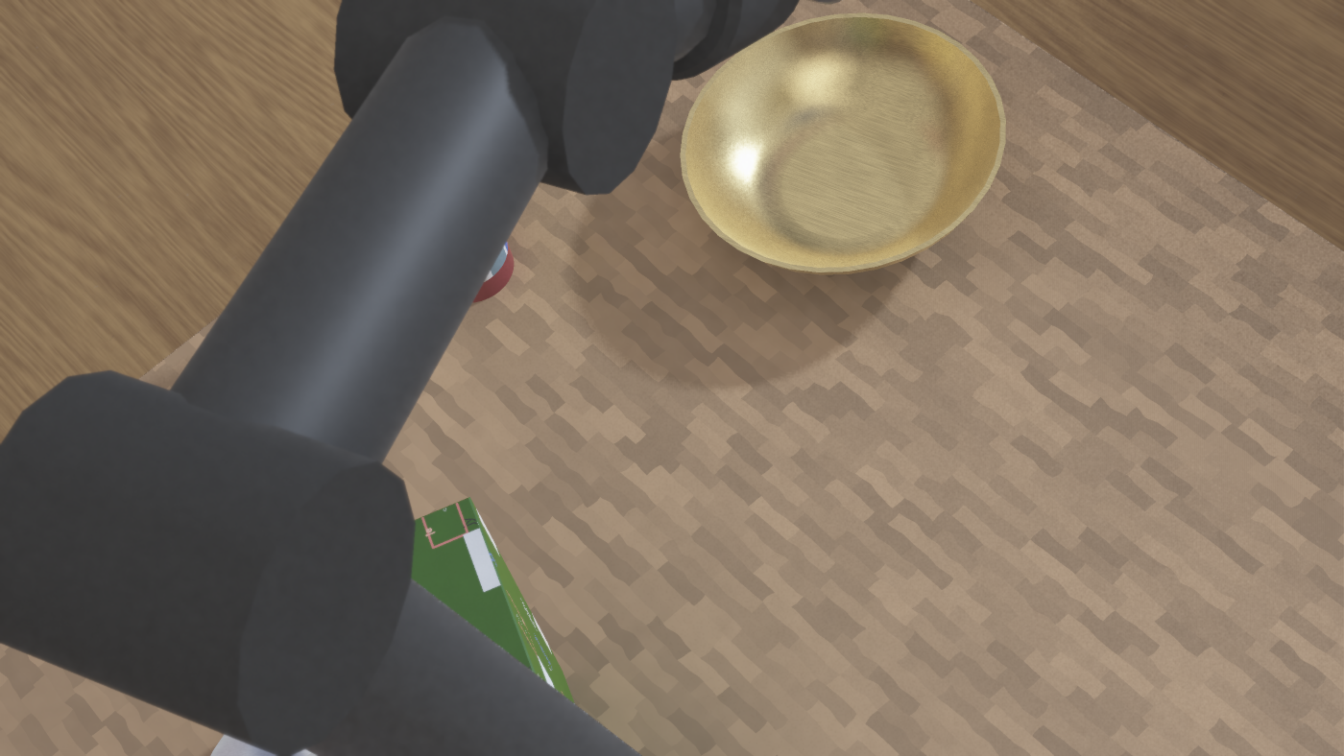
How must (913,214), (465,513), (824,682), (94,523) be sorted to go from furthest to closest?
(913,214) > (824,682) > (465,513) > (94,523)

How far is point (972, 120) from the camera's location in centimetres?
118.1

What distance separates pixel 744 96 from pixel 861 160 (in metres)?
0.075

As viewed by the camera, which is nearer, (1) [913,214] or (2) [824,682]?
(2) [824,682]

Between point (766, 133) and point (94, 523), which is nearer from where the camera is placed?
point (94, 523)

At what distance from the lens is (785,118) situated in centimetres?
122.4

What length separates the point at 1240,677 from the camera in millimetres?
1012

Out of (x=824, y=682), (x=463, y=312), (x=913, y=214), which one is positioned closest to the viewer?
(x=463, y=312)

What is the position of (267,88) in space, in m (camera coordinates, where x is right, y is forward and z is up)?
(-0.427, 2.300, 0.306)

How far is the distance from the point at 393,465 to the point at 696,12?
1.794 feet

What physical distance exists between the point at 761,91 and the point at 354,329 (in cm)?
72.8

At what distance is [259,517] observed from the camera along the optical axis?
458mm

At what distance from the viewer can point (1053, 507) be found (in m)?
1.076

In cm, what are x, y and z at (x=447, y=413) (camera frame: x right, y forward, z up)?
(-12.1, 117.1, -1.9)

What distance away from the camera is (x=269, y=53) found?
2327 millimetres

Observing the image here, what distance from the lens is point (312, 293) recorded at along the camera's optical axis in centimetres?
52.0

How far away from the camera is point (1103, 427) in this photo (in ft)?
3.592

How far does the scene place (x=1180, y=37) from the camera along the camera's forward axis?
2118 millimetres

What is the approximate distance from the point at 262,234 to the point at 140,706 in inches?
44.82

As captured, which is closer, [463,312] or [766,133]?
[463,312]

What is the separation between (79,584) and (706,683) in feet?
2.029

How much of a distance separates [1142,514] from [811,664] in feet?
0.585

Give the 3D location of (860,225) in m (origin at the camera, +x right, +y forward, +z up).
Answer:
(0.102, 1.183, 0.083)
